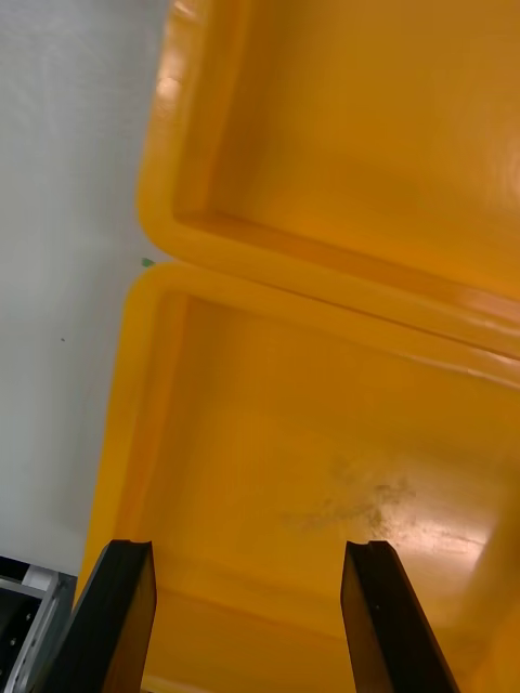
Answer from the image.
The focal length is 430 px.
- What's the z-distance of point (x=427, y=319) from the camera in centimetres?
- That's 19 cm.
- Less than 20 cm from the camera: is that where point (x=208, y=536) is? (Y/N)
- N.
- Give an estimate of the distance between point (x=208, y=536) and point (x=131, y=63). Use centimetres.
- It's about 32 cm.
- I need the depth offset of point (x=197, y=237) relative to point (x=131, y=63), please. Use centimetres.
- Something like -3 cm.
